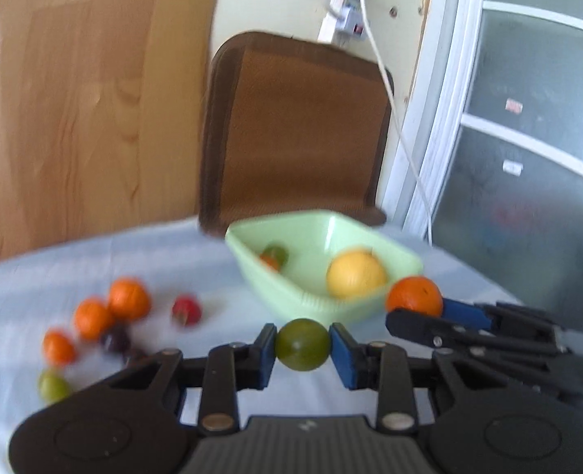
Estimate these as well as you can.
Between the spot at <474, 163> and the spot at <118, 180>, which is at greater depth?
Answer:
The spot at <474, 163>.
What is the direct line distance between the spot at <349, 77> and the spot at <245, 285>?
Answer:
392mm.
How far off is the spot at <237, 186> from whoever took this picture?
Answer:
477mm.
Which is more close to camera, the spot at <518, 446> or the spot at <245, 285>?
Answer:
The spot at <518, 446>.
Which sits closer to the camera, the spot at <59, 268> or the spot at <349, 77>, in this frame?
Answer:
The spot at <59, 268>.
How distant is the spot at <518, 446> from the spot at <237, 186>?
Answer:
474mm.
